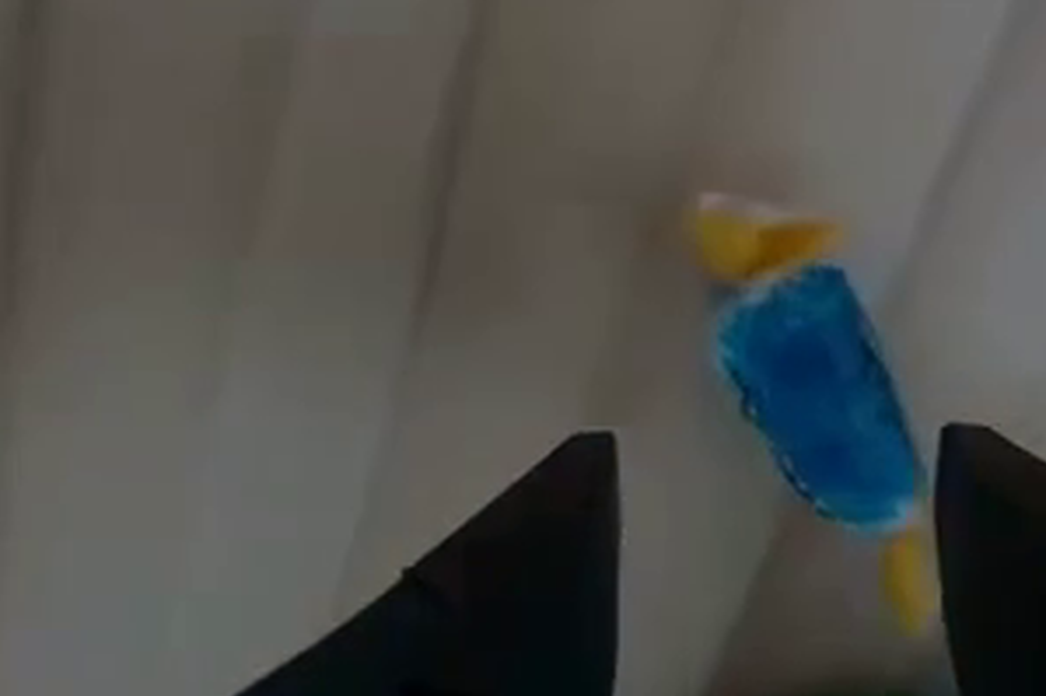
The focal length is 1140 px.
the blue candy seen at [809, 386] width estimate: 1.7 centimetres
